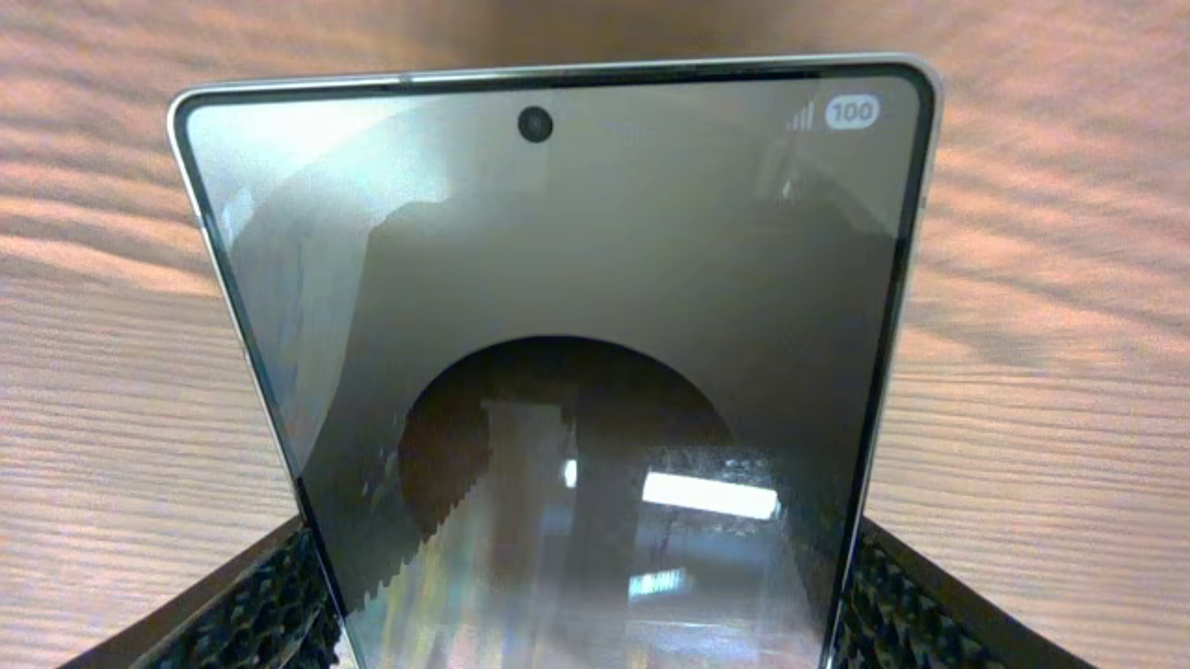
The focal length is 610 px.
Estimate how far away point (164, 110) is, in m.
0.16
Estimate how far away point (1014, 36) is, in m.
0.16
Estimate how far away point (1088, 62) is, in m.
0.17
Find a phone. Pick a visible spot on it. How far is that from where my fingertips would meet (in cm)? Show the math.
Where the fingertips would meet: pixel (593, 548), depth ~ 9.5 cm
Phone: pixel (564, 261), depth ~ 7.5 cm
Forward = object depth - fingertip depth = 7.5 - 9.5 = -2.0 cm
Right of the fingertips ~ -0.3 cm
Down from the fingertips ~ -4.3 cm
Straight-line distance = sqrt(forward**2 + right**2 + down**2) = sqrt((-2.0)**2 + (-0.3)**2 + (-4.3)**2) = 4.8 cm
